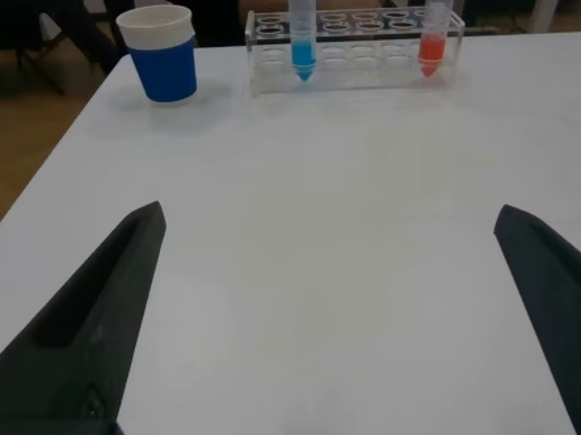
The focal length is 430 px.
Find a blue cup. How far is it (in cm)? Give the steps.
Position in the image: (156, 30)
Edge pixels: (132, 59), (194, 50)
Size in pixels = sqrt((194 - 132)**2 + (59 - 50)**2) = 63 px
Physical size ~ 6.4 cm
Depth = focal length * physical size / size in pixels = 430 * 6.4 / 63 = 43.7 cm
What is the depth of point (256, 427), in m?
0.22
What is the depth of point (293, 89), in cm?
50.0
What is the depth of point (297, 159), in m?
0.39
